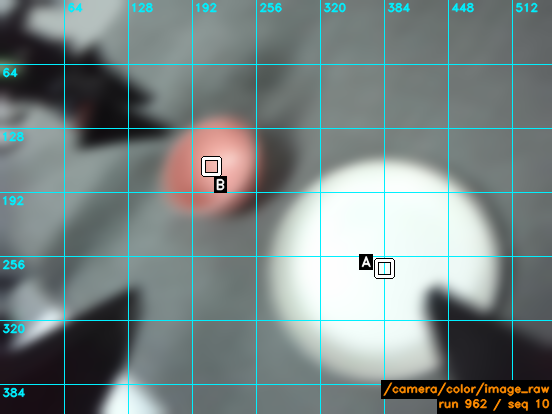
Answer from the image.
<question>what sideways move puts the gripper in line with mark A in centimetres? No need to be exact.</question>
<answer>Right 9 centimetres.</answer>
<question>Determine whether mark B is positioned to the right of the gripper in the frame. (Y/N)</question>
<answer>N.</answer>
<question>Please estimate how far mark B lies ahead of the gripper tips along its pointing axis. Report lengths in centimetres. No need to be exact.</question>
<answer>37 centimetres.</answer>
